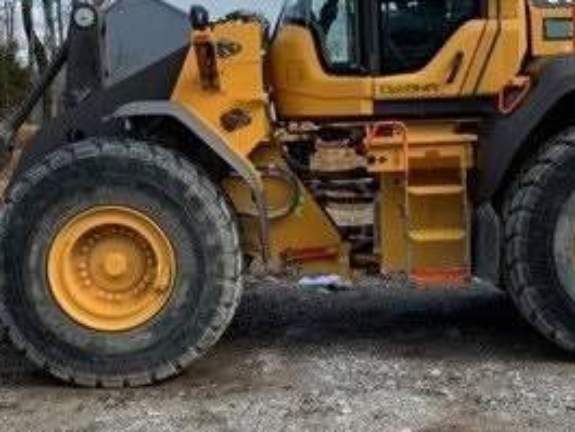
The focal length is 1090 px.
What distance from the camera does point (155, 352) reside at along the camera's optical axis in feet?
18.7

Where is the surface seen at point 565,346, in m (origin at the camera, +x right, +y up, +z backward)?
(1.49, -0.70, -5.84)

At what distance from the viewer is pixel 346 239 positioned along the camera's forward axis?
20.5 ft

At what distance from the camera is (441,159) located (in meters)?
6.13

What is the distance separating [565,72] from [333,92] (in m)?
1.27

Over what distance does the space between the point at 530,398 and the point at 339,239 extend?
1498mm

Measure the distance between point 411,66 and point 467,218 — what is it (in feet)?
2.97

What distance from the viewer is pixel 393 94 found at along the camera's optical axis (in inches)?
239

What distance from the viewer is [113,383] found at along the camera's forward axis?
18.6 feet

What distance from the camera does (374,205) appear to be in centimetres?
635

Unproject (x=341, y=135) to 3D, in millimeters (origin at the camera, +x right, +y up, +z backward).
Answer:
(313, 463, -6252)

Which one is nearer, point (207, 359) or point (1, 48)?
point (207, 359)

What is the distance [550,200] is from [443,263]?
705 mm

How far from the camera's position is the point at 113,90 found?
6.30 m

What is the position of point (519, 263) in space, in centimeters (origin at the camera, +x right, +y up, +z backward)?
(124, -25, -581)

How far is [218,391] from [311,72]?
184cm

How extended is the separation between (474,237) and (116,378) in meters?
2.07

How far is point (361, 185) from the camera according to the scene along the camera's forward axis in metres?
6.49

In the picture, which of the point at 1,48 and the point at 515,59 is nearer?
the point at 515,59

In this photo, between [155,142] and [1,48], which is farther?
[1,48]

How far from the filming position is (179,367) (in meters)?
5.70
